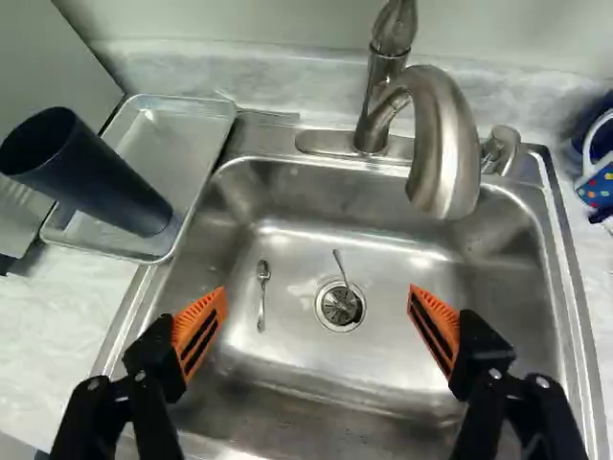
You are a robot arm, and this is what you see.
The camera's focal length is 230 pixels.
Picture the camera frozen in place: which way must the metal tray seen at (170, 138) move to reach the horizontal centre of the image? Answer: right
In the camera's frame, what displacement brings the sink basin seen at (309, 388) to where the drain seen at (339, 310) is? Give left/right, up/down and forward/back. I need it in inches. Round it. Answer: right: 3, then up: 5, then forward: 2
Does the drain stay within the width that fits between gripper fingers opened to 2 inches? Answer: no
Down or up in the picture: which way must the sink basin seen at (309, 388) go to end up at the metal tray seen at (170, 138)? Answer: up
